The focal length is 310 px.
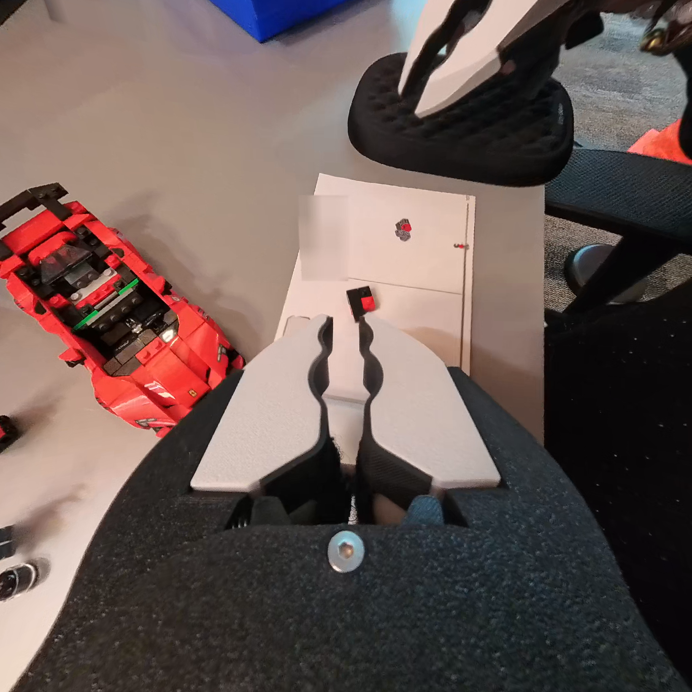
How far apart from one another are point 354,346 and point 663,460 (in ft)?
0.595

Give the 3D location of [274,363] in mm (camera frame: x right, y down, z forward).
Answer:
(-23, 5, 98)

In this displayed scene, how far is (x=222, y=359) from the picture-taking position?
0.176 meters

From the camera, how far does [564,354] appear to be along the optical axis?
8.57 inches

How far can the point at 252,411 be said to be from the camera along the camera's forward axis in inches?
3.21

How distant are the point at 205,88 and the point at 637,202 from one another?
16.38 inches

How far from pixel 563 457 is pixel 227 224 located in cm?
27.4

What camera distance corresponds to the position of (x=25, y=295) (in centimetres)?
18.0

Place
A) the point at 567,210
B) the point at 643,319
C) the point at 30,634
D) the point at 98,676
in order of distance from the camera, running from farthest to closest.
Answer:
the point at 567,210
the point at 643,319
the point at 30,634
the point at 98,676

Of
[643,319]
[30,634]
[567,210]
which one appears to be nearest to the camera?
[30,634]

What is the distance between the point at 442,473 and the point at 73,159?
36.4 centimetres

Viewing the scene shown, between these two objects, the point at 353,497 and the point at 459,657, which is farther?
the point at 353,497

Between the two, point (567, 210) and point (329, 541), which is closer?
point (329, 541)

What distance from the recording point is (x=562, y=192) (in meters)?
0.281

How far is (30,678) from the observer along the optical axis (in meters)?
0.043

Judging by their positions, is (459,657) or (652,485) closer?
(459,657)

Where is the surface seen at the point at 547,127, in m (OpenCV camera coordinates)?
(0.158, -0.173, 0.238)

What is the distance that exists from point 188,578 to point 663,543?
22.3 cm

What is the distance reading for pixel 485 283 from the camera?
21.5 cm

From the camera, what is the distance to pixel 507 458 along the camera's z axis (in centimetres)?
6.9

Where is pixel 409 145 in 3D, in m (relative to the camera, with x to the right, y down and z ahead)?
(0.049, -0.157, 0.236)

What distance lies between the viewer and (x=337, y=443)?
17.7 centimetres
